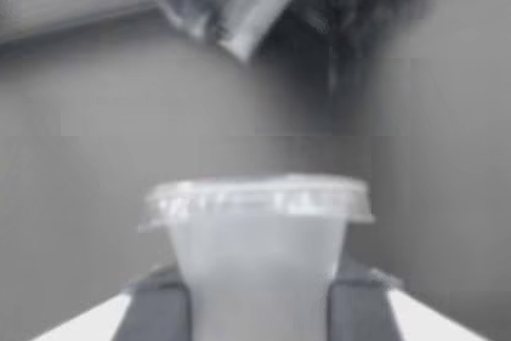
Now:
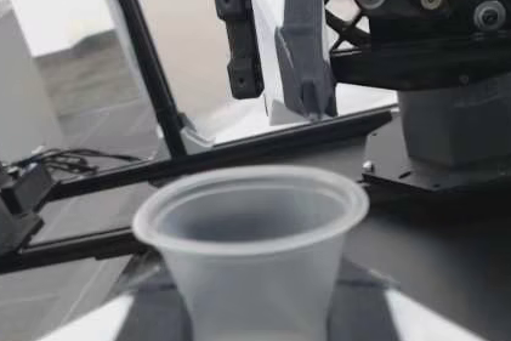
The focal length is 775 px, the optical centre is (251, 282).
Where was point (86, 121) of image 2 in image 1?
out of view
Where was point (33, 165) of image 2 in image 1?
out of view
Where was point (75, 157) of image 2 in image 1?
out of view
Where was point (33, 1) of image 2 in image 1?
out of view
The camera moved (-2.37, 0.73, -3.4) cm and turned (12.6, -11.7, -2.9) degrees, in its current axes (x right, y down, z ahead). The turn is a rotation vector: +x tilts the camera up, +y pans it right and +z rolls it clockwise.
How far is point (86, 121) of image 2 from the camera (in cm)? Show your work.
Same point in image 1: out of view, so can't triangulate
Estimated depth ≈ 425.0 cm
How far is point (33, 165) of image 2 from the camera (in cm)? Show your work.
Same point in image 1: out of view, so can't triangulate
Estimated depth ≈ 88.3 cm
